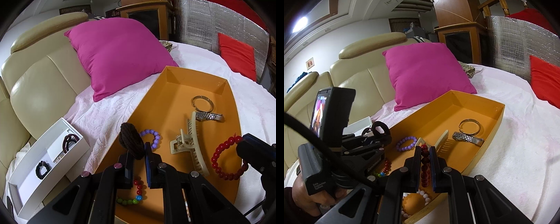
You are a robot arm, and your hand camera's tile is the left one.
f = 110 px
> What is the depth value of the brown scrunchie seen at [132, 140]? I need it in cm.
9 cm
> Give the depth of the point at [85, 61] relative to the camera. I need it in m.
0.28 m
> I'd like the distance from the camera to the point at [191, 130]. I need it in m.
0.17 m
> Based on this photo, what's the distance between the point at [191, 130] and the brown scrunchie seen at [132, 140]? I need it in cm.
13 cm
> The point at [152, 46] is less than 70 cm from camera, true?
yep
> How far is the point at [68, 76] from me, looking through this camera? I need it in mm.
296 mm
